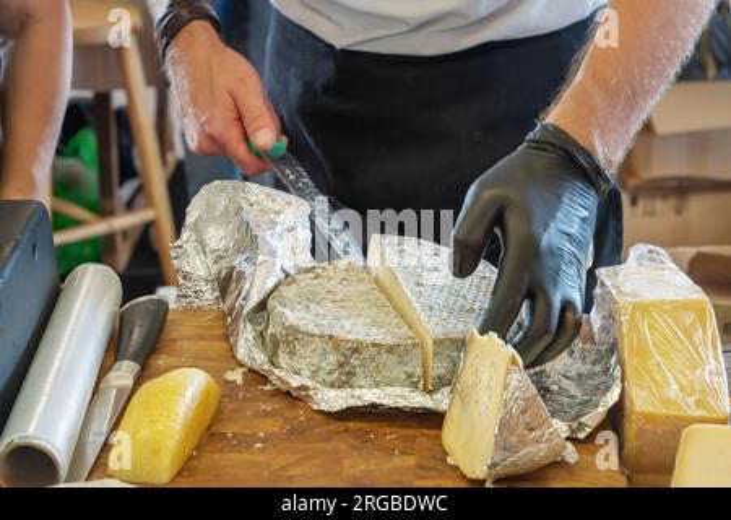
[request] How far away does the cheese slice being cut at (431, 299) sit from the point where this was shot?
[reply] From the lens, the cheese slice being cut at (431, 299) is about 1.30 meters away.
[request] How far off is the black latex glove at (535, 238) from whoever took this picture?
[reply] The estimated depth of the black latex glove at (535, 238) from the camera is 1.19 meters.
[request] How far is the aluminium foil wrapping at (280, 247) from where the picture was taken?
[reply] Measured from the camera, the aluminium foil wrapping at (280, 247) is 1.38 meters away.
[request] What's the depth to the wedge of cheese at (340, 330)?
[reply] The range from the camera to the wedge of cheese at (340, 330) is 1.26 meters.
[request] How far is the aluminium foil wrapping at (280, 247) away from the cheese slice being cut at (431, 299)?
[reply] The segment joining the aluminium foil wrapping at (280, 247) and the cheese slice being cut at (431, 299) has a length of 0.15 meters.
[request] Along the viewing direction, how far away is the spot at (47, 69)?
[reply] Looking through the camera, the spot at (47, 69) is about 1.56 meters away.
[request] camera to the knife at (119, 379) distance pls
[reply] The depth of the knife at (119, 379) is 1.26 meters.
